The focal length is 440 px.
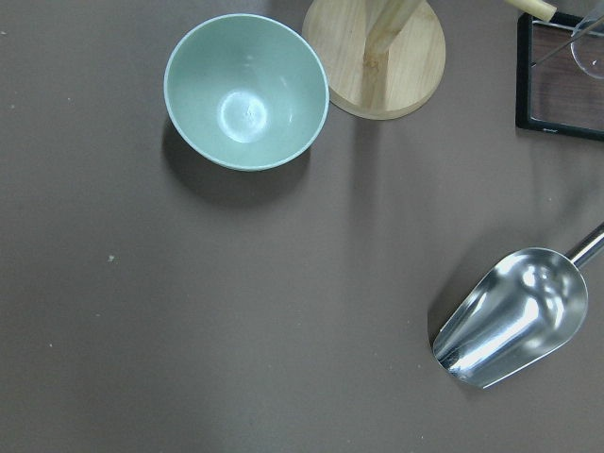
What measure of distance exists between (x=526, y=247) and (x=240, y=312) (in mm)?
296

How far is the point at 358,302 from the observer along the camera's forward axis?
408 millimetres

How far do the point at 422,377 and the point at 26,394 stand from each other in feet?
1.117

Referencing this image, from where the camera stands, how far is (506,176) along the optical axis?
0.453 metres

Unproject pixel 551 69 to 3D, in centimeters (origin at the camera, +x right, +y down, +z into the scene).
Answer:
(27.0, -17.0, 47.3)

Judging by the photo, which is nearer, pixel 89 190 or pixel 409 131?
pixel 89 190

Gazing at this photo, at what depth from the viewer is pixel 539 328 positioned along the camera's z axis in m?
0.413

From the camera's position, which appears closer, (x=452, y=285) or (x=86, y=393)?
(x=86, y=393)

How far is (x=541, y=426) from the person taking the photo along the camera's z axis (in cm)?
42.5

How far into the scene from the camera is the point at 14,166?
0.370 meters

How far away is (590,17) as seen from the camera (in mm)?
426

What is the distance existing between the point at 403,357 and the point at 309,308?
10.1 centimetres

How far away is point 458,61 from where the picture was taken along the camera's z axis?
460 millimetres

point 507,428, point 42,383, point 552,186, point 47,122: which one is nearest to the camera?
point 42,383

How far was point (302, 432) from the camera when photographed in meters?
0.385

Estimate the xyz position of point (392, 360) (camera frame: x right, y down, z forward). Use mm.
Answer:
(83, 126, 407)

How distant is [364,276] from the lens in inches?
16.25

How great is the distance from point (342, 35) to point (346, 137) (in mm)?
101

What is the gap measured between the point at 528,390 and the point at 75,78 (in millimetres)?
517

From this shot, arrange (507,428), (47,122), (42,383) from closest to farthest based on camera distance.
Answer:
1. (42,383)
2. (47,122)
3. (507,428)

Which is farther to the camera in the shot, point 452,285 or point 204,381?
point 452,285

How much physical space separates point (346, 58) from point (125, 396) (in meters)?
0.367

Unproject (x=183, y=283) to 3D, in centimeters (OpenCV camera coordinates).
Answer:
(-10.5, 5.1, 38.3)
